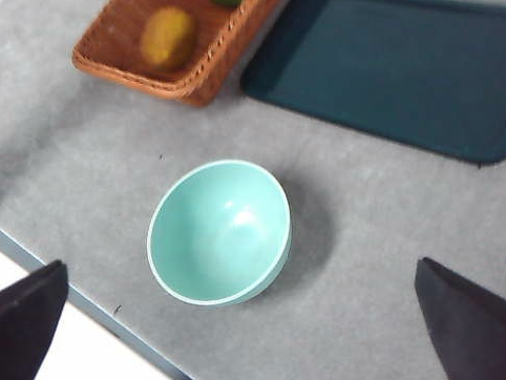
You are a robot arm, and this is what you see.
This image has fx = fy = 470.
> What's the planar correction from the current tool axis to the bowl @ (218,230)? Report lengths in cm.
left by 2.1 cm, then down by 14.0 cm
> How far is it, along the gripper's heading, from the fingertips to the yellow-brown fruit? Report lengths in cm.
roughly 41.9 cm
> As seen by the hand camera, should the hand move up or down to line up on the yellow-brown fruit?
up
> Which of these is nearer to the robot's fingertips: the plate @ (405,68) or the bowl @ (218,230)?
the bowl
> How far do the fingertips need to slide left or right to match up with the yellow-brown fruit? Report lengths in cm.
left by 8.1 cm
